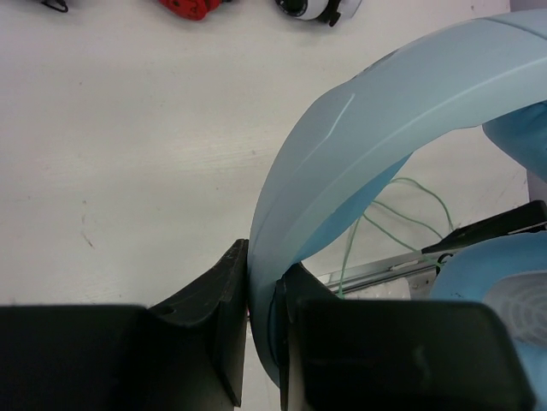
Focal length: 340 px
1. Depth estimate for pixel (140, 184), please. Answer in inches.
Looks like 17.8 in.
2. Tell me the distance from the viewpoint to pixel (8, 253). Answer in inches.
That's 15.8 in.
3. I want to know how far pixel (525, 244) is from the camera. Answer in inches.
It's roughly 7.0 in from the lens.
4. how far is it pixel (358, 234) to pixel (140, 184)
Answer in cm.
Looks like 35.2 cm.
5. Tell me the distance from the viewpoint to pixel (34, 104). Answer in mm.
Pixel (34, 104) sits about 409 mm away.
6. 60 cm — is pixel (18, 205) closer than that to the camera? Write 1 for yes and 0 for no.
1
